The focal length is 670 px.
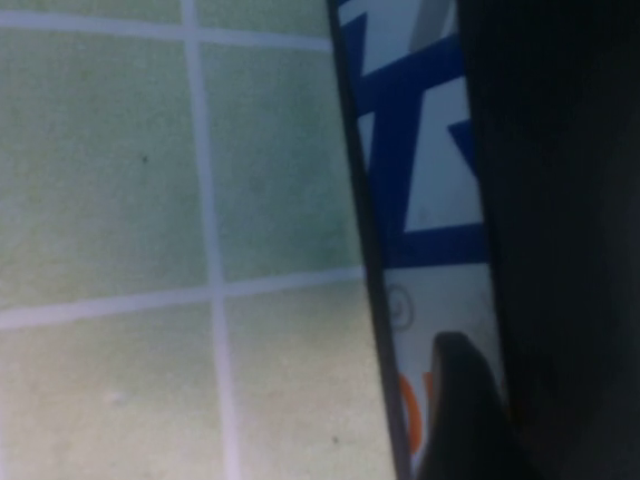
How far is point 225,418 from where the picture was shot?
12.4cm

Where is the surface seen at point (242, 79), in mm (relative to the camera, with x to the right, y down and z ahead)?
(-15, -31, 131)

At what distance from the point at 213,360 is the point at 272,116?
0.159 feet

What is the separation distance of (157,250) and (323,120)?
0.04 m

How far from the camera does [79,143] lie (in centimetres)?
11.4

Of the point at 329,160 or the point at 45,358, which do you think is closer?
the point at 45,358

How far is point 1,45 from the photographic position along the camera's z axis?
0.11 metres

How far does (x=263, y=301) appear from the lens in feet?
0.42

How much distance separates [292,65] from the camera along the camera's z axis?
137 mm

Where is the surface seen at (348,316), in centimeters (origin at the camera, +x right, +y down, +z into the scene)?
(0.6, 1.6, 13.9)

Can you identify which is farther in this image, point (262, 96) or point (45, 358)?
point (262, 96)

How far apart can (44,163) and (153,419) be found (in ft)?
0.15

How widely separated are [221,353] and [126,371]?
0.057ft

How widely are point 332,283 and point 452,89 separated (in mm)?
44

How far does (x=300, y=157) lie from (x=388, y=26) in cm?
3.0

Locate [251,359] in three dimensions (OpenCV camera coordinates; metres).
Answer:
(-0.013, 0.023, 0.127)

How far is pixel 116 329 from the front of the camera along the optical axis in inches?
4.52

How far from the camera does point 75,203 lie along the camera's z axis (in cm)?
11.3

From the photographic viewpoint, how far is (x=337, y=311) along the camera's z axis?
0.14m

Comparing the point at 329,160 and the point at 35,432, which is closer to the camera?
the point at 35,432

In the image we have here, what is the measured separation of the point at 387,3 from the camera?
131 mm
